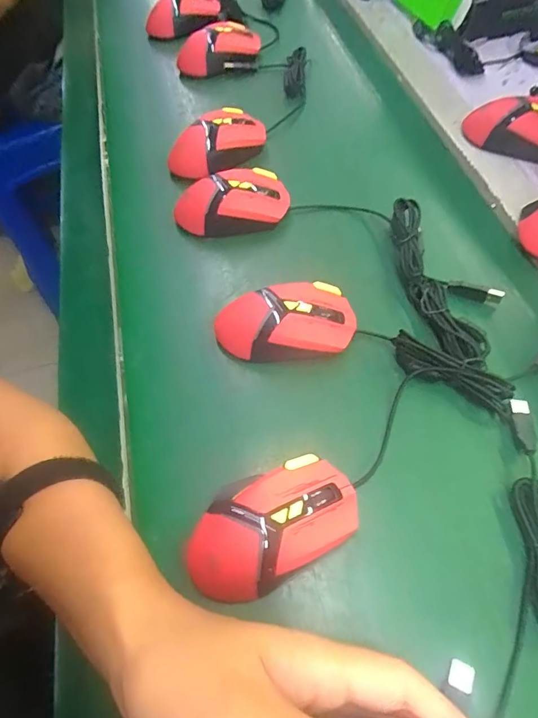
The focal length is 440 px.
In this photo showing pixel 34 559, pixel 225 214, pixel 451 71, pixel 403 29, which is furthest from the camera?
pixel 403 29

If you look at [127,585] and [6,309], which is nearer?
[127,585]

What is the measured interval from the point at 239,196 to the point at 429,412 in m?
0.285

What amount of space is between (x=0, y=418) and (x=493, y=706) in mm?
364

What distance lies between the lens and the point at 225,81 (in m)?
0.645

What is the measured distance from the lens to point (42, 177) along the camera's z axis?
1.124 metres

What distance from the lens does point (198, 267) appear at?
1.541 feet

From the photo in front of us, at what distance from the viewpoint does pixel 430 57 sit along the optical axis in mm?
681

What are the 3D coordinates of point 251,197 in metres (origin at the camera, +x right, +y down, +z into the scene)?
(-0.018, -0.167, 0.458)

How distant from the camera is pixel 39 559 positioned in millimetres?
233

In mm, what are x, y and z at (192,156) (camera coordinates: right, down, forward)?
(-92, -240, 525)

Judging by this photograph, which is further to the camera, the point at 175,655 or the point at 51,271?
the point at 51,271

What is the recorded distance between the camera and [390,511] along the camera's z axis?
0.325m

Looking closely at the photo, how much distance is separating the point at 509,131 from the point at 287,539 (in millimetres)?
524

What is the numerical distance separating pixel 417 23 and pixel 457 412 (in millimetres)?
697

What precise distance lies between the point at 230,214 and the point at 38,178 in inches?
36.53

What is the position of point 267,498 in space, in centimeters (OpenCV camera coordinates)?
(-0.1, 9.3, 29.5)

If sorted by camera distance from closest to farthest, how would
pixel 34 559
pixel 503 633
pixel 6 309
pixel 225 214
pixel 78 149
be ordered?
pixel 34 559 < pixel 503 633 < pixel 225 214 < pixel 78 149 < pixel 6 309

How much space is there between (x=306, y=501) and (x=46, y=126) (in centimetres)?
111.8

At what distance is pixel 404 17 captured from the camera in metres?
0.757

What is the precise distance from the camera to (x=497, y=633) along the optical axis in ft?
0.932

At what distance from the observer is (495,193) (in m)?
0.500

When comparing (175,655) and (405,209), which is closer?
(175,655)
